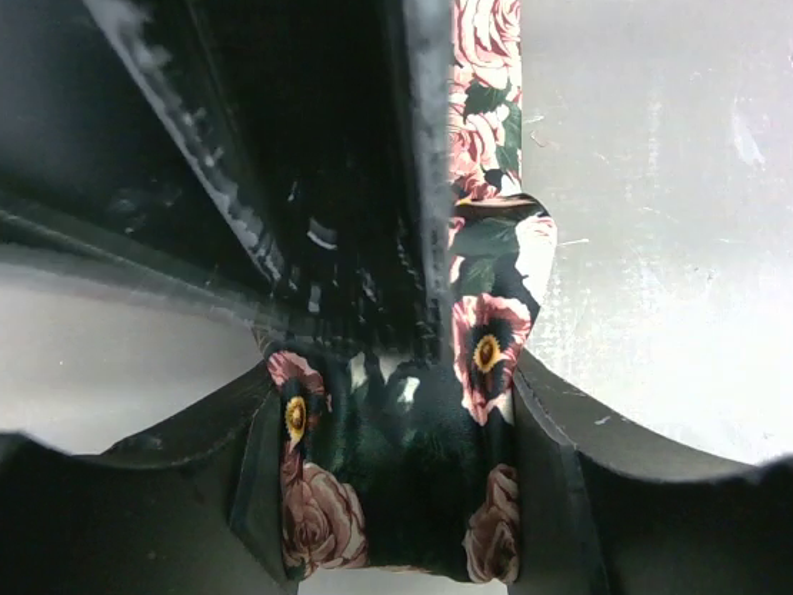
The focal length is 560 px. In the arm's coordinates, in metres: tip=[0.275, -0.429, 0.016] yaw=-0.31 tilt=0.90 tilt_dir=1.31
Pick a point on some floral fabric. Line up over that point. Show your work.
Floral fabric: pixel (399, 481)
Where the gripper would land: (402, 340)
Offset right in the image ≈ 0.003 m
Offset up in the image ≈ -0.020 m
Image right, in the arm's axes = (cos(yaw), sin(yaw)) = (cos(-0.31), sin(-0.31)) = (0.952, -0.305)
Image up, in the arm's axes = (-sin(yaw), cos(yaw)) = (0.305, 0.952)
Move = offset right × image right + offset up × image up = 0.003 × (0.952, -0.305) + (-0.020) × (0.305, 0.952) = (-0.003, -0.020) m
Goal = tip + move = (0.275, -0.429) + (-0.003, -0.020) = (0.272, -0.449) m
Length of the move = √((-0.003)² + (-0.020)²) = 0.02022 m
Lined up to begin with (within 0.02 m)? 0.02022 ≥ 0.02, so no
